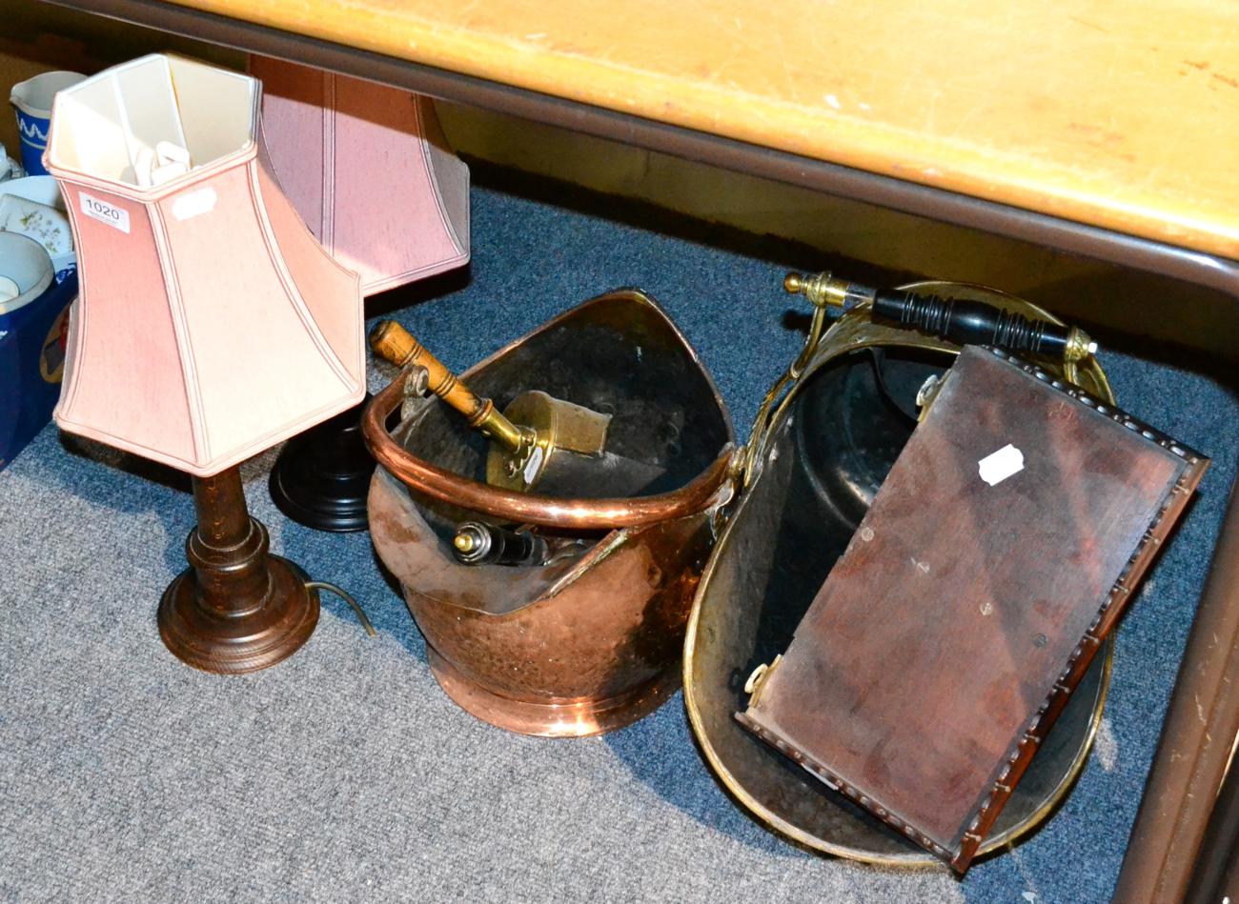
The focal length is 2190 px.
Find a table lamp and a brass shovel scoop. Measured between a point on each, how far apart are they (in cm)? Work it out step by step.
Table lamp: at (201, 327), depth: about 143.3 cm
Brass shovel scoop: at (521, 428), depth: about 165.7 cm
Offset in the image plane: about 21.0 cm
Depth offset = 165.7 - 143.3 = 22.4 cm
Straight-line distance = sqrt(offset in the image plane^2 + depth offset^2) = sqrt(21.0^2 + 22.4^2) = 30.7 cm
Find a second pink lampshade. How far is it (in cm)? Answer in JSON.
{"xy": [366, 172], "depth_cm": 159.3}
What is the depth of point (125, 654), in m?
1.704
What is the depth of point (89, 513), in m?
1.803
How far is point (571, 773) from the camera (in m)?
1.646
